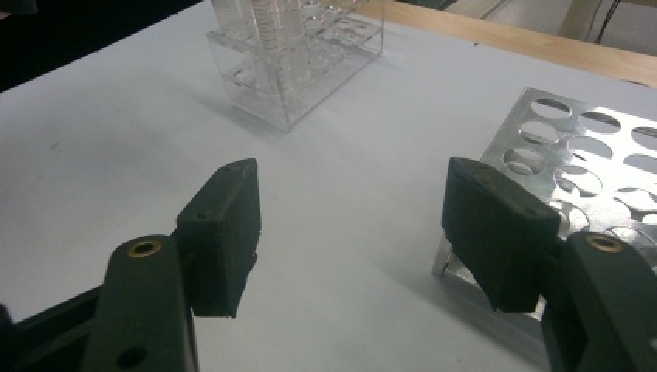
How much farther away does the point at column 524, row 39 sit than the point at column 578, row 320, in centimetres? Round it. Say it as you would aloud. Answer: Thirty-four centimetres.
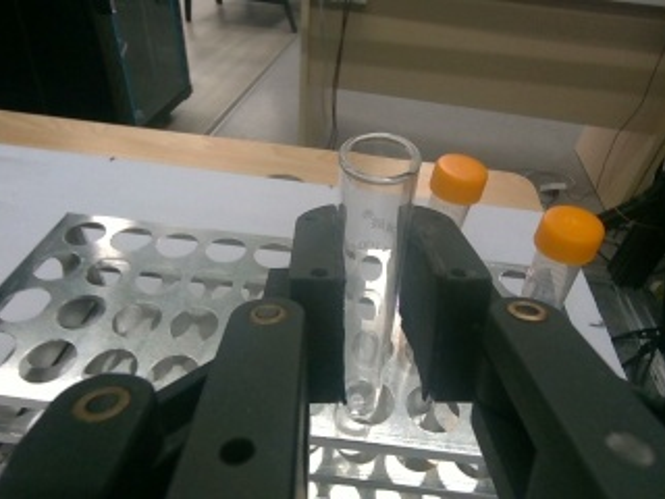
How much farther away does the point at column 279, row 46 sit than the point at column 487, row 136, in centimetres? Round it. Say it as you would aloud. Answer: Eighty-four centimetres.
